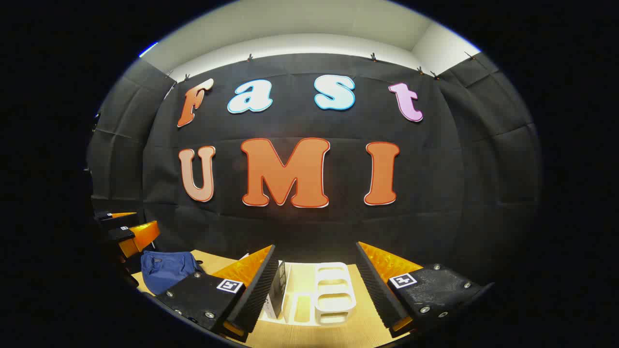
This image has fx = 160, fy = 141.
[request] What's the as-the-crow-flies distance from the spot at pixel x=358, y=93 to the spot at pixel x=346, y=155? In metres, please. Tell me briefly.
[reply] Close to 0.343 m.
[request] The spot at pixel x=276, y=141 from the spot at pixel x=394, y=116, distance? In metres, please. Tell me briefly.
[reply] Close to 0.528 m.
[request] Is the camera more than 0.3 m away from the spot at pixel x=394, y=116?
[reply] yep
